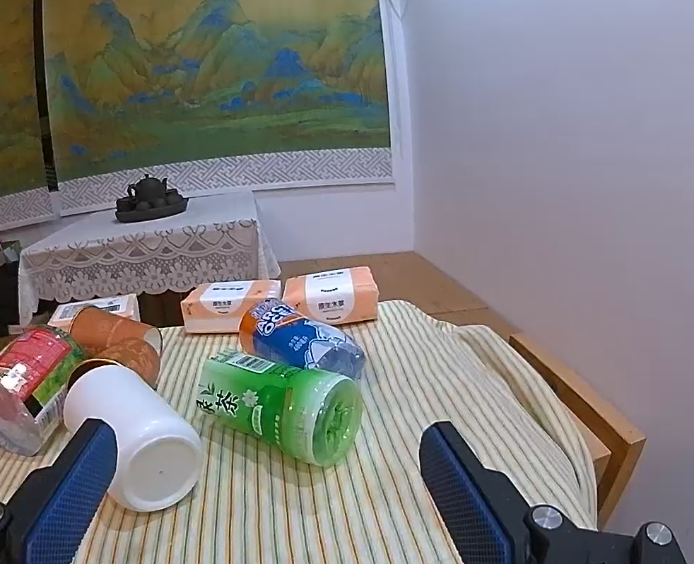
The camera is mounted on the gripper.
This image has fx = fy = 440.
Out of the green tea bottle near (283,406) and the blue-orange bottle near (300,343), closest to the camera is the green tea bottle.
The surface at (608,132) and the surface at (342,1) differ in depth, and the closer of them is the surface at (608,132).
In camera coordinates, the surface at (286,102) has a depth of 1734 millimetres.
As the crow flies, the blue-orange bottle near (300,343) to the green tea bottle near (283,406) is 85 millimetres.
The distance from the camera to the surface at (212,447) comes out to 316 millimetres.
Between the surface at (521,404) and the surface at (3,214), the distance is 2095 millimetres.
The camera's distance to the surface at (3,214) is greater than its distance to the surface at (521,404) by 1113 millimetres.
